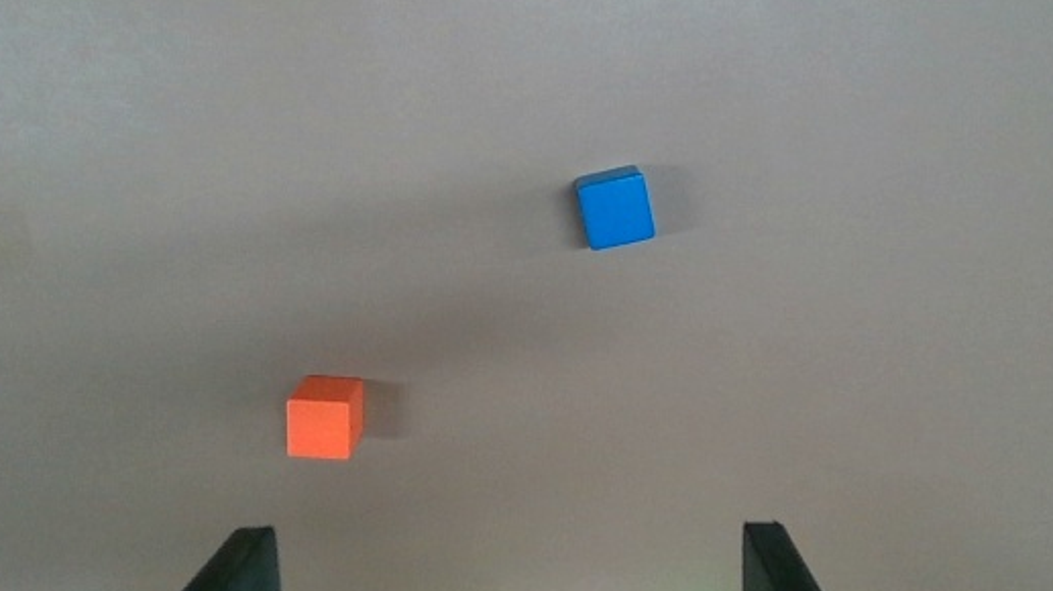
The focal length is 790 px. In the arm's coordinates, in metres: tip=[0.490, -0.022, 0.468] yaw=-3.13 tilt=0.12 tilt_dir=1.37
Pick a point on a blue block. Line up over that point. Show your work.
Blue block: at (614, 196)
Going straight down, the gripper lands at: (558, 185)
Offset right in the picture ≈ 0.042 m
Offset up in the picture ≈ 0.000 m
Picture right, in the arm's axes = (cos(yaw), sin(yaw)) = (cos(-3.13), sin(-3.13)) = (-1.000, -0.012)
Picture up, in the arm's axes = (-sin(yaw), cos(yaw)) = (0.012, -1.000)
Move = offset right × picture right + offset up × picture up = 0.042 × (-1.000, -0.012) + 0.000 × (0.012, -1.000) = (-0.042, -0.001) m
Target = tip + move = (0.490, -0.022) + (-0.042, -0.001) = (0.448, -0.023) m
Length of the move = √((-0.042)² + (-0.001)²) = 0.042 m
Lined up before moving (within 0.02 m)? 0.042 ≥ 0.02, so no
